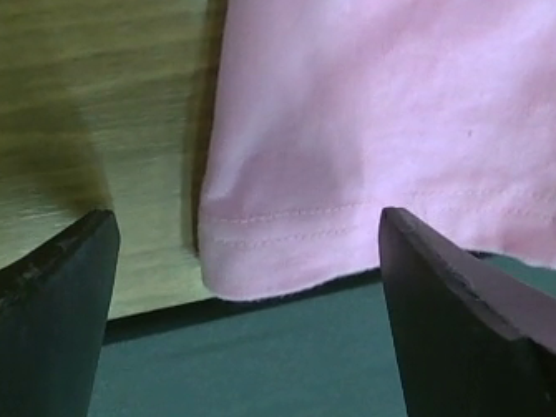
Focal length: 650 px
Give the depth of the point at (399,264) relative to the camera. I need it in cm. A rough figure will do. 13 centimetres
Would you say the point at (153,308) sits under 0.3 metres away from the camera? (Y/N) Y
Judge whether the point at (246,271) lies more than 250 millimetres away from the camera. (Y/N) N
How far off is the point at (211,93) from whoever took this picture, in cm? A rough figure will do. 15 centimetres
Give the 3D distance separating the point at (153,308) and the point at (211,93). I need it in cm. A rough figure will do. 6 centimetres
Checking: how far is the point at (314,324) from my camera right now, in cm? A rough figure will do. 21 centimetres
